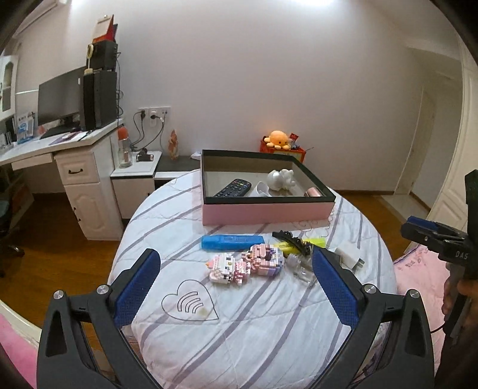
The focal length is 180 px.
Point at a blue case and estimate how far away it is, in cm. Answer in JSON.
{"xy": [211, 242], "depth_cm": 27.9}
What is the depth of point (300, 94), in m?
1.300
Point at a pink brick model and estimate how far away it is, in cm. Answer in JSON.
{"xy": [266, 259], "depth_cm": 26.0}
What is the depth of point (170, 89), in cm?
110.0
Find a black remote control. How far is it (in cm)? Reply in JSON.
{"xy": [238, 188], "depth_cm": 41.6}
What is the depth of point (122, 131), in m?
0.931
